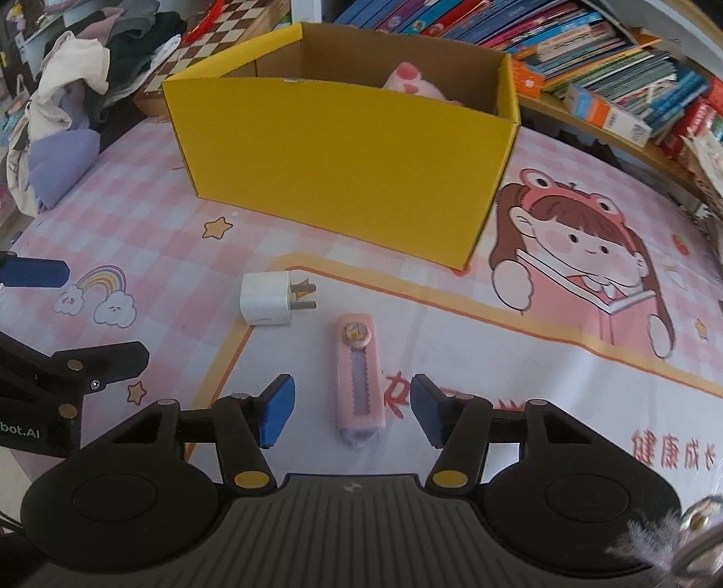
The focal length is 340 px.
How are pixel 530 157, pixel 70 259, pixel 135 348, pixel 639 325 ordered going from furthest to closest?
pixel 530 157 → pixel 70 259 → pixel 639 325 → pixel 135 348

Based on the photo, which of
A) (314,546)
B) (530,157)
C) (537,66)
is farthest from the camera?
(537,66)

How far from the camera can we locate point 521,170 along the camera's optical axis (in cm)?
31.1

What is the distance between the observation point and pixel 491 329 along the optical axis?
0.20 meters

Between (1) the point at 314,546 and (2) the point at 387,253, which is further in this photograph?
(2) the point at 387,253

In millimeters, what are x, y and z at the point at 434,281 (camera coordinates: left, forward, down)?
(-57, 225, -14)

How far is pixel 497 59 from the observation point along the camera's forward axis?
0.25m

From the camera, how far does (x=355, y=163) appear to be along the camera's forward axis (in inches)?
7.44

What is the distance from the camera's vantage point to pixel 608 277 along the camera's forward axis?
233 mm

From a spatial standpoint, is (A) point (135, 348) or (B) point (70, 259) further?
(B) point (70, 259)

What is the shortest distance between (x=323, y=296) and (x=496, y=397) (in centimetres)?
12.5

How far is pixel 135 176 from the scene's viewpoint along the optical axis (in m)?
0.30

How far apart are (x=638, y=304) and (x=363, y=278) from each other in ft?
0.81

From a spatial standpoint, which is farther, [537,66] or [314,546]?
[537,66]

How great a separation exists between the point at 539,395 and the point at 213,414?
0.18 m

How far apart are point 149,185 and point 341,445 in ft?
1.01

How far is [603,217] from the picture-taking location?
0.914 feet

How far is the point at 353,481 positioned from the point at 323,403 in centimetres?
12.7

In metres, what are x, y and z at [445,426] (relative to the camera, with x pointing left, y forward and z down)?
(-0.029, 0.095, 0.038)

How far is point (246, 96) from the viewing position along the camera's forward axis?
171 millimetres

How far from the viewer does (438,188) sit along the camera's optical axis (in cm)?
18.2

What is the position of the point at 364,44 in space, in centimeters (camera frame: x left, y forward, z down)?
(-1.5, 28.7, -27.9)

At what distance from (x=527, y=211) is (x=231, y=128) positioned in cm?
25.7
